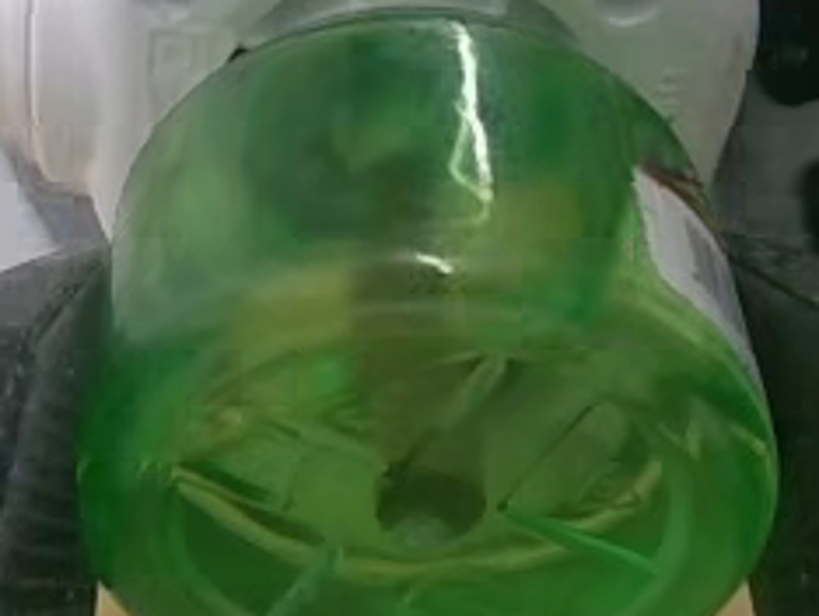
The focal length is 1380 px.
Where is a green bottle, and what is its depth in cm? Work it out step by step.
Location: (425, 435)
Edge pixels: (103, 364), (750, 364)
Size in the image = 750 - 103 = 647 px
Physical size ≈ 3.7 cm
Depth = focal length × physical size / size in the image = 1380 × 3.7 / 647 = 7.9 cm
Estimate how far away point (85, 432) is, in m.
0.08
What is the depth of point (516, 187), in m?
0.08
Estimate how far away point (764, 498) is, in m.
0.08
